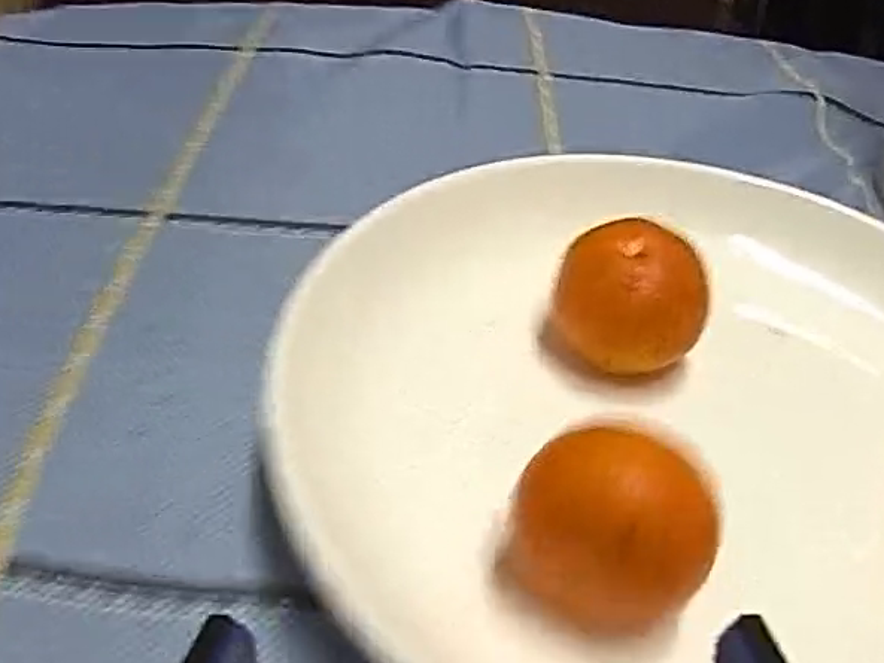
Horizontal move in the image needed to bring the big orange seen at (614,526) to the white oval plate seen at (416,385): left.
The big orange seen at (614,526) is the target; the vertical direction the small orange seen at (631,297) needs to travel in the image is down.
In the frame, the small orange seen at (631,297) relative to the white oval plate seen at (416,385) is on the right.
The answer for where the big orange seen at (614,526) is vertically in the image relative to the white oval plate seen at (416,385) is down.
